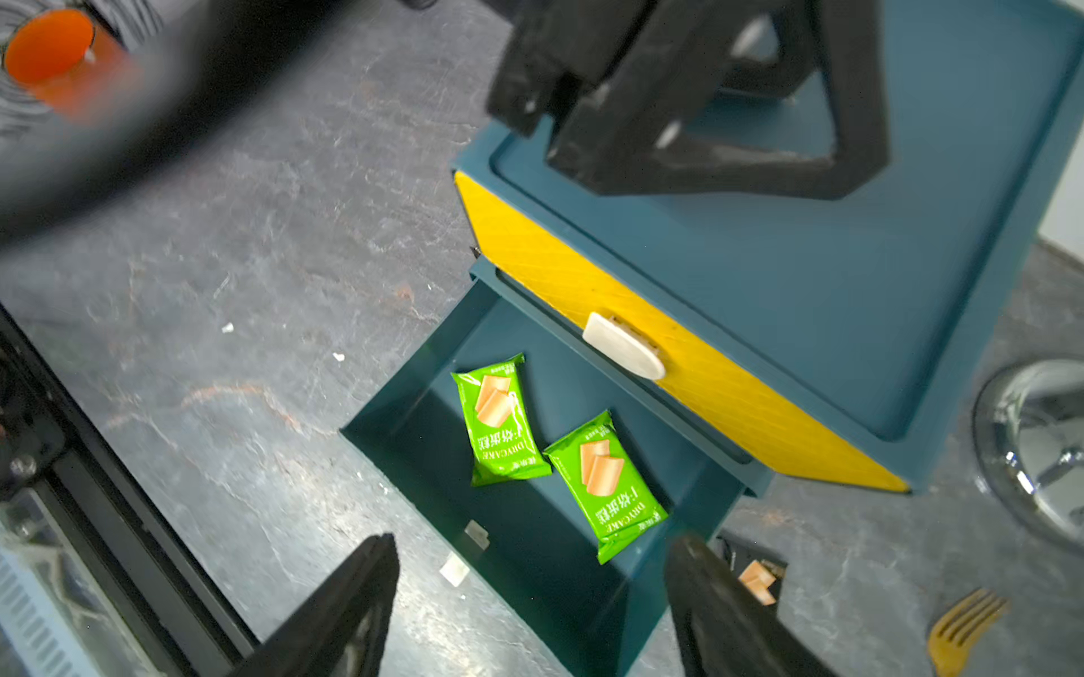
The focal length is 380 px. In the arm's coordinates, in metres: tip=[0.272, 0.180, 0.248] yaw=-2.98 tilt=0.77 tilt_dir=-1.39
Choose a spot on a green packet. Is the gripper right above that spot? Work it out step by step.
Green packet: at (589, 457)
Where the gripper would land: (537, 493)
Gap right in the image ≈ 0.040 m
Gap up in the image ≈ 0.026 m
Image right, in the arm's axes = (cos(yaw), sin(yaw)) = (cos(-2.98), sin(-2.98)) = (-0.987, -0.161)
Image up, in the arm's axes = (-sin(yaw), cos(yaw)) = (0.161, -0.987)
Move = gap right * image right + gap up * image up = 0.040 * (-0.987, -0.161) + 0.026 * (0.161, -0.987) = (-0.035, -0.032) m
Goal = tip + move = (0.272, 0.180) + (-0.035, -0.032) = (0.237, 0.148) m
Distance to move = sqrt((-0.035)^2 + (-0.032)^2) = 0.047 m
Lined up (within 0.02 m)? 0.047 >= 0.02, so no
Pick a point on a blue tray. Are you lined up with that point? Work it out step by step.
Blue tray: at (848, 297)
Where the gripper would land: (537, 493)
Gap right in the image ≈ 0.106 m
Gap up in the image ≈ 0.071 m
Image right, in the arm's axes = (cos(yaw), sin(yaw)) = (cos(-2.98), sin(-2.98)) = (-0.987, -0.161)
Image up, in the arm's axes = (-sin(yaw), cos(yaw)) = (0.161, -0.987)
Move = gap right * image right + gap up * image up = 0.106 * (-0.987, -0.161) + 0.071 * (0.161, -0.987) = (-0.093, -0.087) m
Goal = tip + move = (0.272, 0.180) + (-0.093, -0.087) = (0.179, 0.093) m
Distance to move = sqrt((-0.093)^2 + (-0.087)^2) = 0.127 m
Lined up (within 0.02 m)? 0.127 >= 0.02, so no
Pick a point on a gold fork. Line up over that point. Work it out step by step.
Gold fork: at (969, 619)
Where the gripper would land: (537, 493)
Gap right in the image ≈ 0.333 m
Gap up in the image ≈ -0.082 m
Image right, in the arm's axes = (cos(yaw), sin(yaw)) = (cos(-2.98), sin(-2.98)) = (-0.987, -0.161)
Image up, in the arm's axes = (-sin(yaw), cos(yaw)) = (0.161, -0.987)
Move = gap right * image right + gap up * image up = 0.333 * (-0.987, -0.161) + (-0.082) * (0.161, -0.987) = (-0.342, 0.027) m
Goal = tip + move = (0.272, 0.180) + (-0.342, 0.027) = (-0.070, 0.207) m
Distance to move = sqrt((-0.342)^2 + 0.027^2) = 0.343 m
Already lined up (within 0.02 m)? 0.343 >= 0.02, so no
